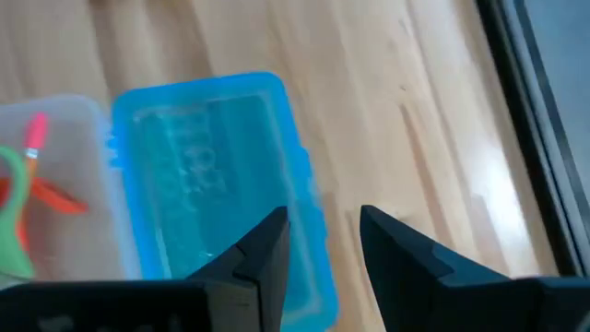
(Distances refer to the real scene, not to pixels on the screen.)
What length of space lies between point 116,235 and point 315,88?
217 mm

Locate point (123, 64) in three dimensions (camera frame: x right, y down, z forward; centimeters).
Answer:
(-15.3, -8.8, 25.5)

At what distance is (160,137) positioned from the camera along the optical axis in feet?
0.828

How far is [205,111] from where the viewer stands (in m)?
0.264

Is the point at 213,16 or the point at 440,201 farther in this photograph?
the point at 440,201

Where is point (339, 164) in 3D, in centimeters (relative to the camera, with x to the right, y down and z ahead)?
(3.8, -0.2, 29.4)

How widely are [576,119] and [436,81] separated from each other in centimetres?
19.5

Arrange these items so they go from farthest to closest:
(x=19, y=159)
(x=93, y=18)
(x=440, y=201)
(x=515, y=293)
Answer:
(x=440, y=201), (x=93, y=18), (x=19, y=159), (x=515, y=293)

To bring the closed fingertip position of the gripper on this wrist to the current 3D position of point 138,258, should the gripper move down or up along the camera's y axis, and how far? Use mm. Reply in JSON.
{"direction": "down", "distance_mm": 55}

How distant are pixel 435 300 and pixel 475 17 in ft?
1.346

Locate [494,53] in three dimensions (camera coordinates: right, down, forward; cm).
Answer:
(23.5, -13.8, 36.1)

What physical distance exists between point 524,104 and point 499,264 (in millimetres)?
186

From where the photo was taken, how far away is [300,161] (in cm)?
28.0

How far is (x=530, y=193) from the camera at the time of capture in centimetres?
34.8

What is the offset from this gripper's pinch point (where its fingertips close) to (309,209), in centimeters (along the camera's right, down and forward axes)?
(-0.3, 2.1, 16.8)

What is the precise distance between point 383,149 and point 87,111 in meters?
0.268

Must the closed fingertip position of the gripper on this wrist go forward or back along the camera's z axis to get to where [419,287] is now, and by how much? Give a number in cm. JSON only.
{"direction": "back", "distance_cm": 4.4}

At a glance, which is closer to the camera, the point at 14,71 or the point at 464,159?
the point at 14,71

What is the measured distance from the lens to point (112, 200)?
236 mm

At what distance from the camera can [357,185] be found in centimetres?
29.6

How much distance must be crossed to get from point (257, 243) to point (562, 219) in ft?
1.319

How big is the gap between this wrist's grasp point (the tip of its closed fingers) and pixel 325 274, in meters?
0.182

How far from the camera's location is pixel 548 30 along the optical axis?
37.5 cm

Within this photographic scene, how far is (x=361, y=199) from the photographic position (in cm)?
29.5

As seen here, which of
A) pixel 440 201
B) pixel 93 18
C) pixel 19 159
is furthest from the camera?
pixel 440 201

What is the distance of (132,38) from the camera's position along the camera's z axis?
10.23 inches
